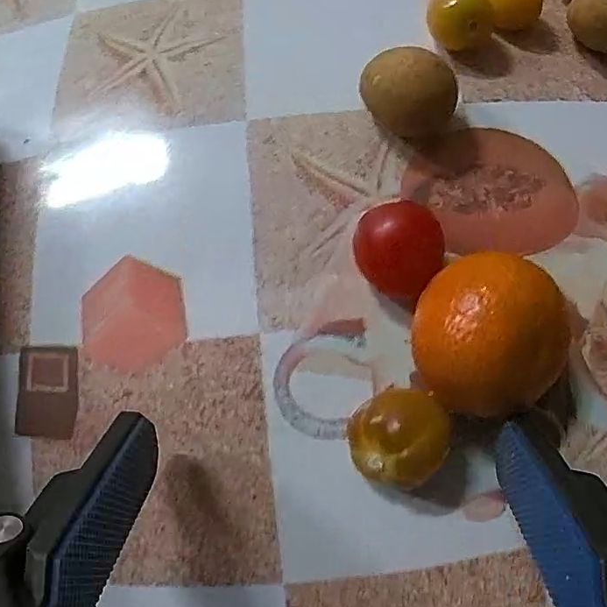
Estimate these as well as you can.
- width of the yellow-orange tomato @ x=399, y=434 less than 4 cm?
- Yep
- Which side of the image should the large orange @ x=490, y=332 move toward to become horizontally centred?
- Left
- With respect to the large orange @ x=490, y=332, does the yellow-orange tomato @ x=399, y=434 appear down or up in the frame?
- Down
